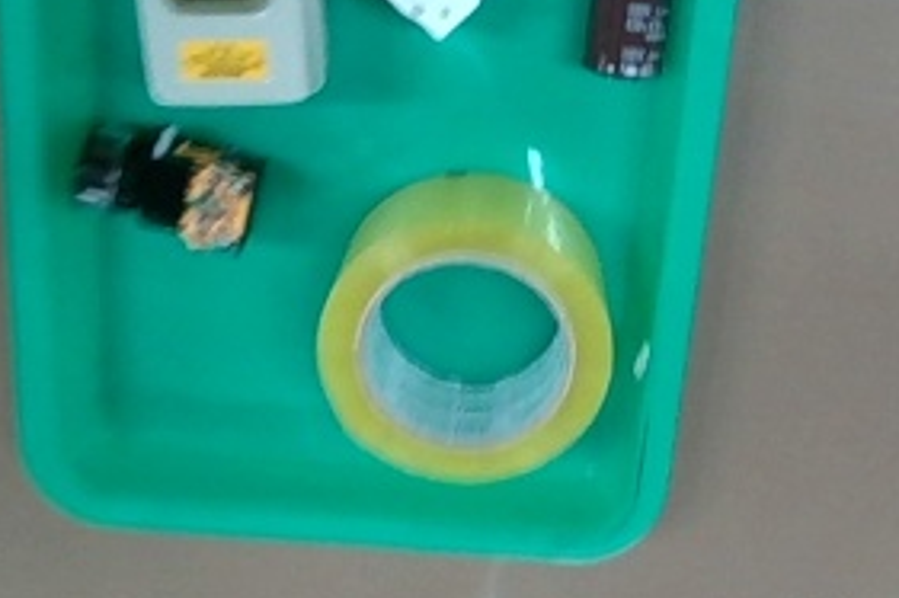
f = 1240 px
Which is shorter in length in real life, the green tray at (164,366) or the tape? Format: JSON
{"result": "tape"}
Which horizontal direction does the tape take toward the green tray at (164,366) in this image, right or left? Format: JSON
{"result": "left"}
